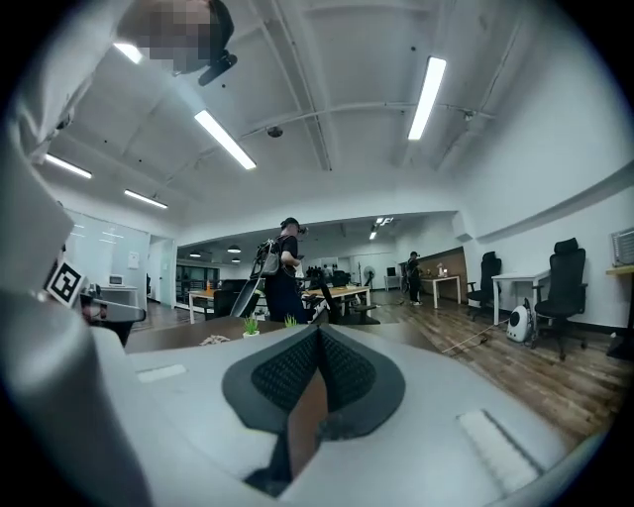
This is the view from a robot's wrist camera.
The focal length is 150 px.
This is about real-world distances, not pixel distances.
How far does pixel 386,175 sit from pixel 277,307? Use a full sentence. Answer: Between pixel 277,307 and pixel 386,175, the distance is 3.09 m.
How far does pixel 436,191 sit from the standing person near 283,266? Use a full sentence. Answer: Between the standing person near 283,266 and pixel 436,191, the distance is 3.26 m.
How far does pixel 414,315 sit from pixel 421,195? Use a full sentence. Answer: Between pixel 421,195 and pixel 414,315, the distance is 2.49 m.
How far does pixel 370,123 sit from pixel 191,222? Use a full sentence. Answer: Between pixel 191,222 and pixel 370,123, the distance is 5.36 m.
Let me know the depth of the standing person near 283,266. Use a full sentence. Answer: From the viewpoint of this photo, the standing person near 283,266 is 1.26 m away.
Work out how far pixel 421,195 is from the camera's viewpoint. Use a full sentence. Answer: From the lens, pixel 421,195 is about 2.54 m away.
Find the distance between pixel 277,307 and the camera. Use a full sentence. Answer: The camera's distance to pixel 277,307 comes out to 1.19 m.
